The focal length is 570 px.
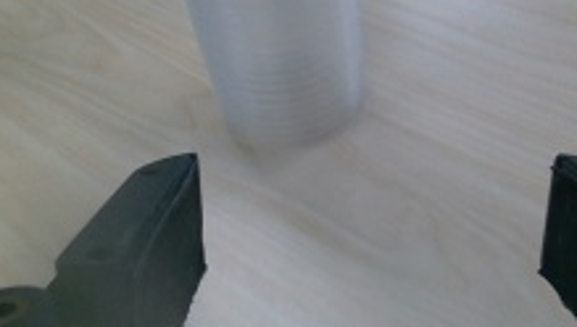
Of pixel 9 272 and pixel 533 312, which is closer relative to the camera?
pixel 533 312

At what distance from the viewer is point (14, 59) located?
337mm

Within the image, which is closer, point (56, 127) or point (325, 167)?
point (325, 167)

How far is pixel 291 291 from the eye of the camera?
208 millimetres

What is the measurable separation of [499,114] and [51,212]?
0.658ft

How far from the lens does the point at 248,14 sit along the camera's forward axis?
207 mm

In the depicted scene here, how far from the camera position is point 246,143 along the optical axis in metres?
0.262

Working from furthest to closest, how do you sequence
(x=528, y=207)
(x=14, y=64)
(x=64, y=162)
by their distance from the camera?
(x=14, y=64), (x=64, y=162), (x=528, y=207)

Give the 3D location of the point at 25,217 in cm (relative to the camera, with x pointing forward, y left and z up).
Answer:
(25.1, 11.2, -2.3)

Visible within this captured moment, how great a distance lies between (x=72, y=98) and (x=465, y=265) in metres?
0.214

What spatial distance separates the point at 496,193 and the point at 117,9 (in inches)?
10.10

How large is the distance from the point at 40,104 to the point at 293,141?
14.2 cm

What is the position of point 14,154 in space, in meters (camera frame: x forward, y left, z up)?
(0.280, 0.130, 0.004)

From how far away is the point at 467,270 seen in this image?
202 millimetres

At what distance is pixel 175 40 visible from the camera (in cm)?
32.8

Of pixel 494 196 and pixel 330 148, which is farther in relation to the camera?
pixel 330 148

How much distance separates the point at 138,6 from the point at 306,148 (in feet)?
0.560

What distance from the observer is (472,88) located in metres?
0.267

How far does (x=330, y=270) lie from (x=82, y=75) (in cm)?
18.7

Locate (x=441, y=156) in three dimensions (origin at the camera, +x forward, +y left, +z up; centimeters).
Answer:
(24.1, -6.5, 0.3)

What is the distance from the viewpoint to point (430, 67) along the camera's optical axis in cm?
28.1

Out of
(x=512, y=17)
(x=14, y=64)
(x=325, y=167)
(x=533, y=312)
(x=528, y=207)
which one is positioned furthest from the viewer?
(x=14, y=64)

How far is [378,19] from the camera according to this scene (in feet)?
1.031
